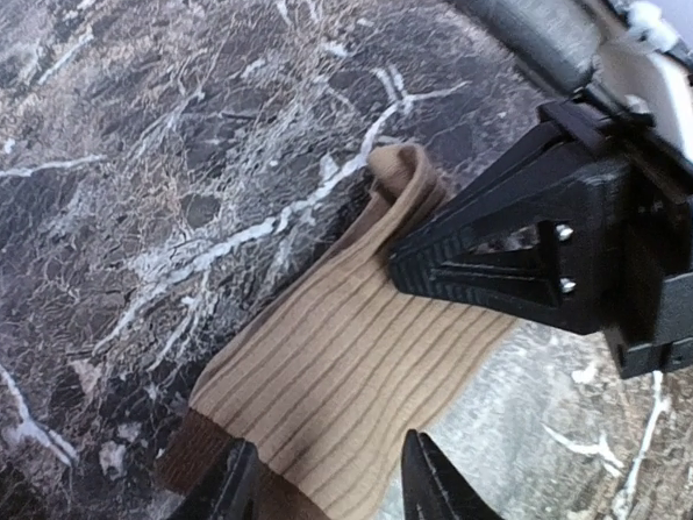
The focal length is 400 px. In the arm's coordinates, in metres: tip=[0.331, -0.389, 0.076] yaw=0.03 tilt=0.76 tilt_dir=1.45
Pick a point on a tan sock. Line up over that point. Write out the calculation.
Tan sock: at (350, 362)
Going straight down, the gripper lands at: (313, 431)
Error right in the image ≈ 0.014 m
Error up in the image ≈ 0.024 m
Image right, in the arm's axes = (cos(yaw), sin(yaw)) = (cos(0.03), sin(0.03)) = (1.000, 0.030)
Image up, in the arm's axes = (-sin(yaw), cos(yaw)) = (-0.030, 1.000)
Move = error right · image right + error up · image up = 0.014 · (1.000, 0.030) + 0.024 · (-0.030, 1.000) = (0.013, 0.024) m
New position = tip + move = (0.331, -0.389) + (0.013, 0.024) = (0.344, -0.365) m
Length of the move = √(0.013² + 0.024²) = 0.027 m
Lined up before moving (within 0.02 m)? 0.027 ≥ 0.02, so no
